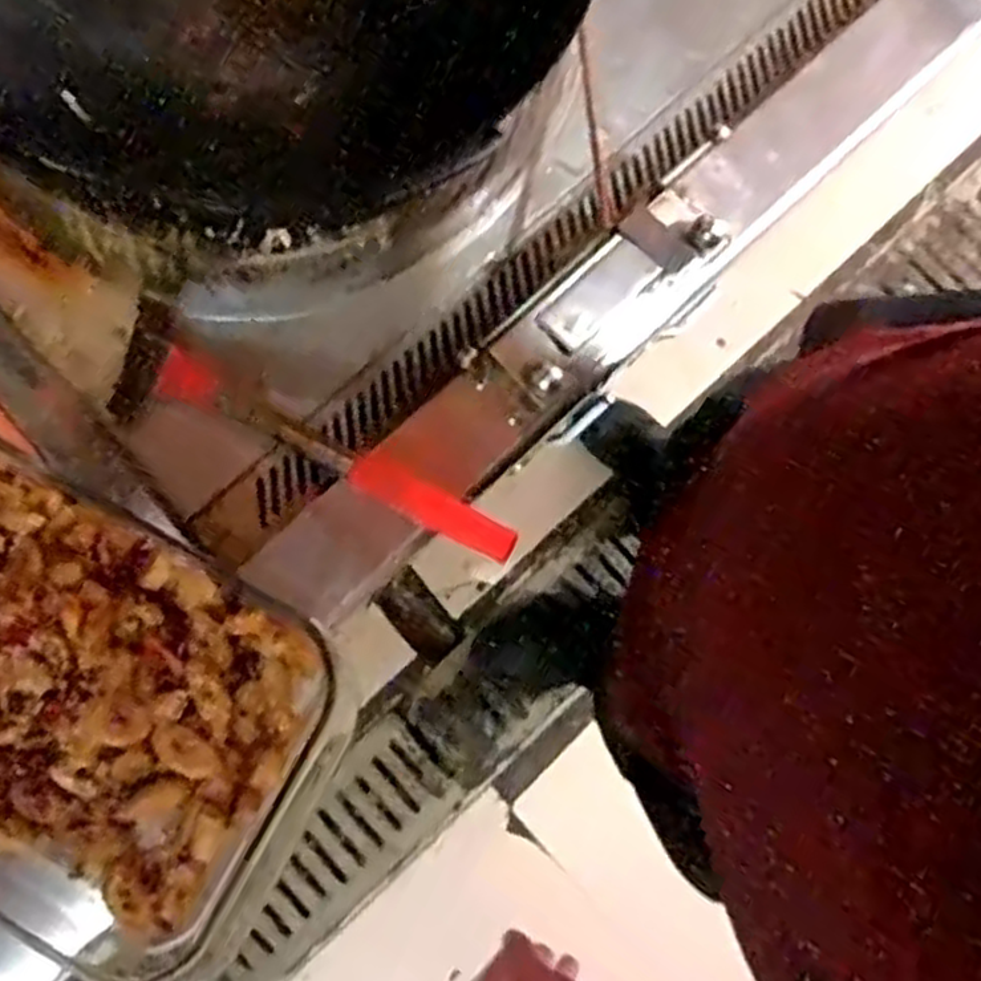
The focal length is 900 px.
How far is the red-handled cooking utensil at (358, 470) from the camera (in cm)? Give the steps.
Edges: (117, 387), (517, 538)
True size ≈ 31.5 cm
Size in pixels = √((517 − 117)² + (538 − 387)²) = 428 px
Depth = focal length × true size / size in pixels = 900 × 31.5 / 428 = 66.2 cm
